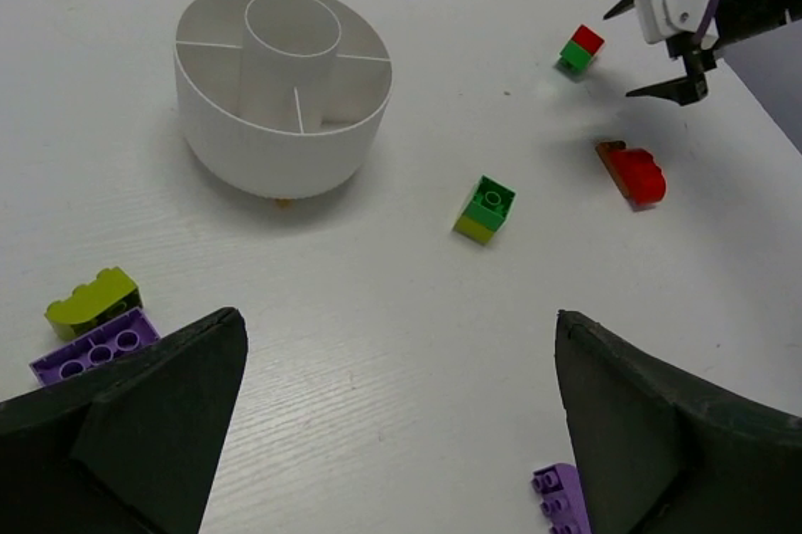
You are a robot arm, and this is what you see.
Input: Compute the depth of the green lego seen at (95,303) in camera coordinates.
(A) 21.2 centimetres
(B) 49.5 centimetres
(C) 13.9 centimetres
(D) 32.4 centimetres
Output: D
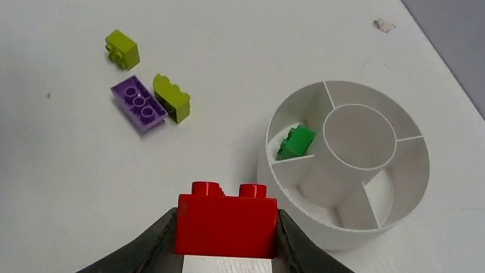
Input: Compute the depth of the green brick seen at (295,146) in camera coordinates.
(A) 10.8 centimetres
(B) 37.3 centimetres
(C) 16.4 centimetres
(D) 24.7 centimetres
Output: B
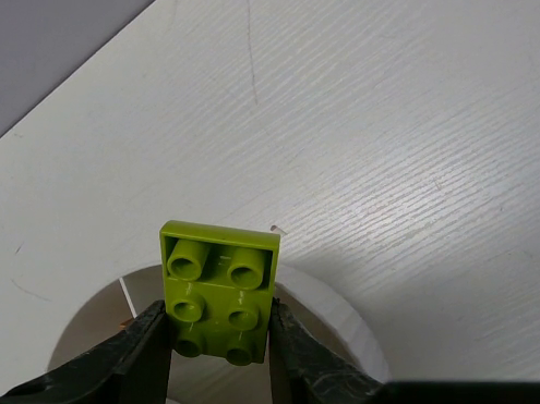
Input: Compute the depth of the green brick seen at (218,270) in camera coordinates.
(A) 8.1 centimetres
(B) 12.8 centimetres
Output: B
